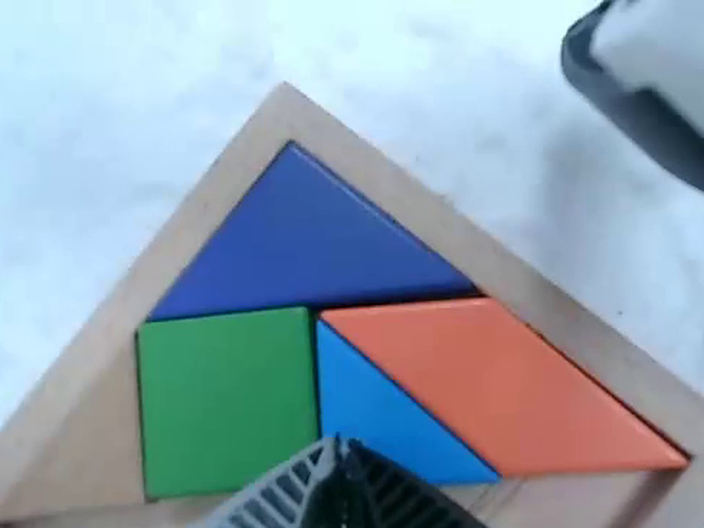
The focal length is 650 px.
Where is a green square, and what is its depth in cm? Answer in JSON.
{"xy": [226, 404], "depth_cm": 12.7}
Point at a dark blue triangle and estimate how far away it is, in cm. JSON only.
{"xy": [303, 232], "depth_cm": 13.0}
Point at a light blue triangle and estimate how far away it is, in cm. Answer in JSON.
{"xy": [382, 417], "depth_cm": 12.4}
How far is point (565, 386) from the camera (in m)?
0.12
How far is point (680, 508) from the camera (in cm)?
12.0
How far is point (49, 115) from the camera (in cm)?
14.9
